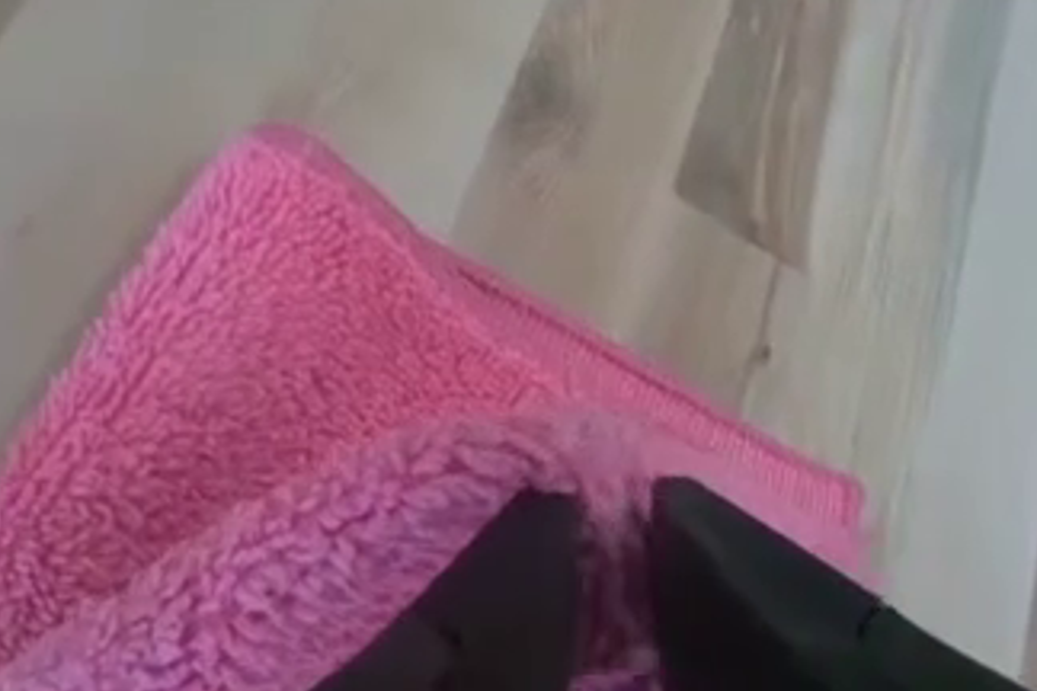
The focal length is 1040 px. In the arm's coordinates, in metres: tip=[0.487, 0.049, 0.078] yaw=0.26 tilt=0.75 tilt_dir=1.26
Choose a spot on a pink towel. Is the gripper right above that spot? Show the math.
Pink towel: pixel (318, 395)
Spot straight below the gripper: (345, 548)
Error right in the image ≈ -0.010 m
Error up in the image ≈ 0.025 m
Image right, in the arm's axes = (cos(yaw), sin(yaw)) = (cos(0.26), sin(0.26)) = (0.966, 0.257)
Image up, in the arm's axes = (-sin(yaw), cos(yaw)) = (-0.257, 0.966)
Move = error right × image right + error up × image up = -0.010 × (0.966, 0.257) + 0.025 × (-0.257, 0.966) = (-0.016, 0.022) m
Target = tip + move = (0.487, 0.049) + (-0.016, 0.022) = (0.471, 0.071) m
Distance to move = √((-0.016)² + 0.022²) = 0.027 m
Lined up (within 0.02 m)? 0.027 ≥ 0.02, so no
